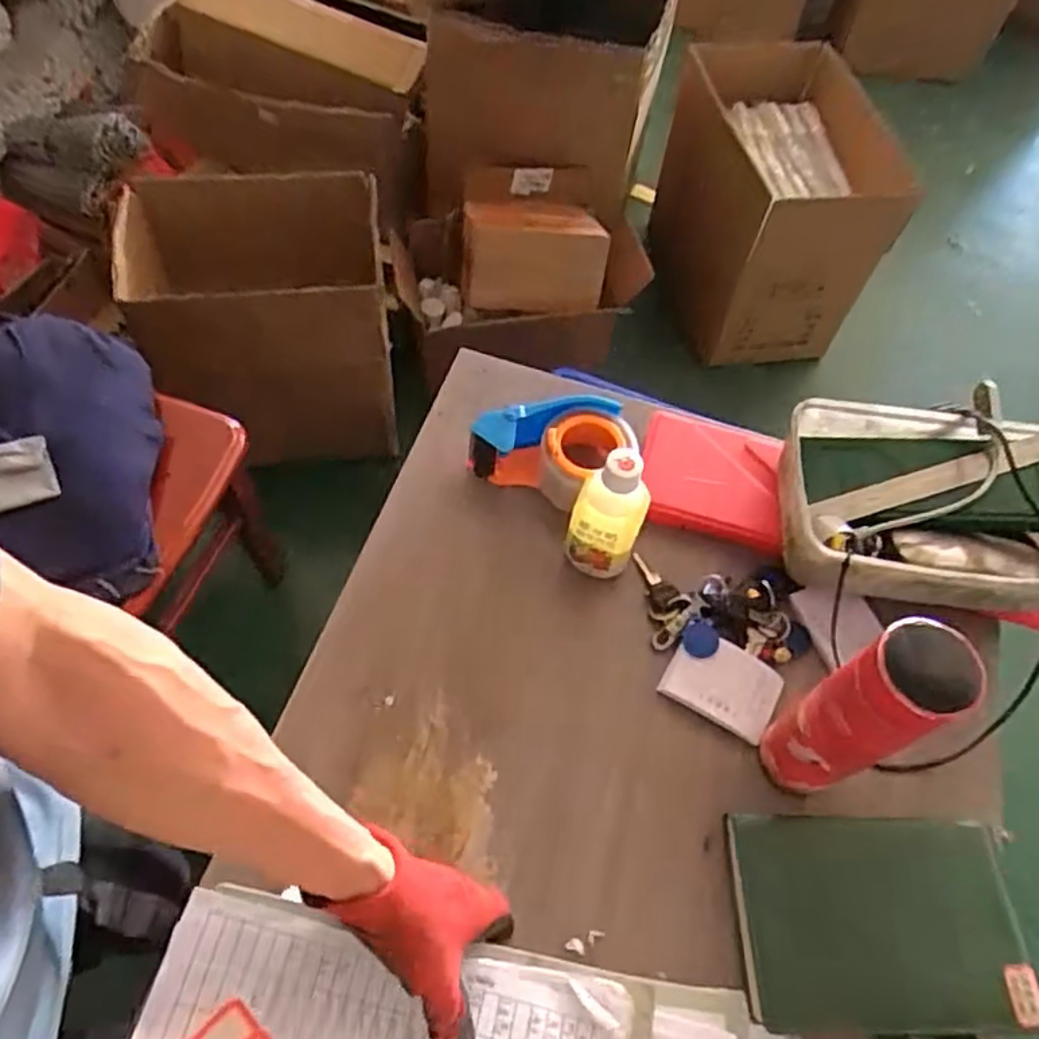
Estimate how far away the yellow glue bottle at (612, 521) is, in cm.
67.0
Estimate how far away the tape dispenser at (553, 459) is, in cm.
76.6
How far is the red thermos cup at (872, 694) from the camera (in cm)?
54.4
